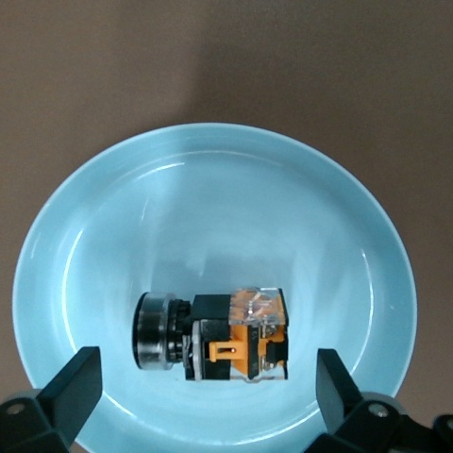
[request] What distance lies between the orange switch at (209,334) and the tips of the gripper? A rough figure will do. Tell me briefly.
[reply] Estimated at 1 inch.
